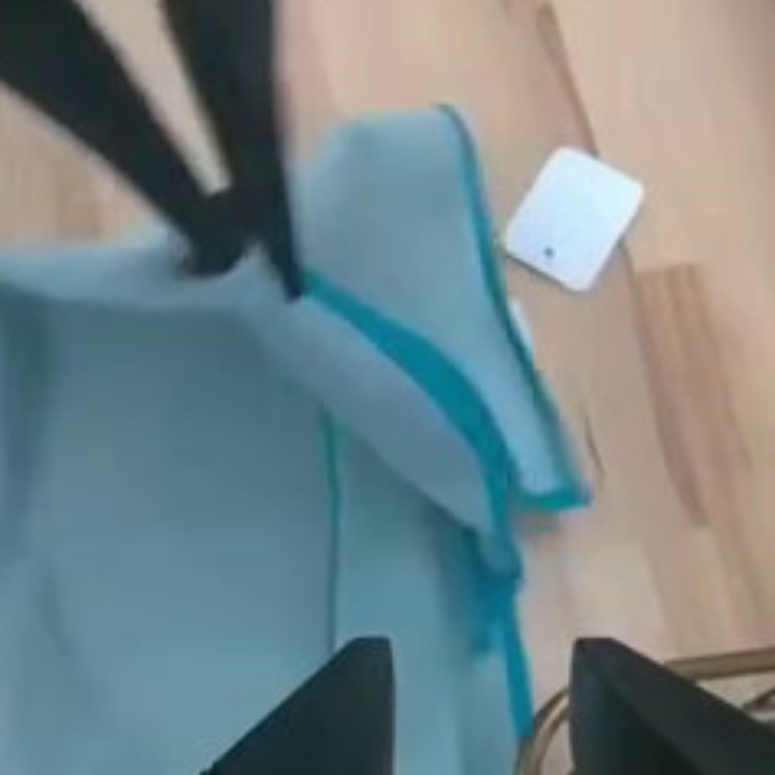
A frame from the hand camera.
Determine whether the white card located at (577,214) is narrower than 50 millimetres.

Yes.

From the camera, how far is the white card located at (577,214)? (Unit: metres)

~0.368 metres.

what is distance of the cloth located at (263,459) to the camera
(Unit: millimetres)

~338 millimetres.

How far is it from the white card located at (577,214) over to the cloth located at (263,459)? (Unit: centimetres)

~13.9 centimetres.

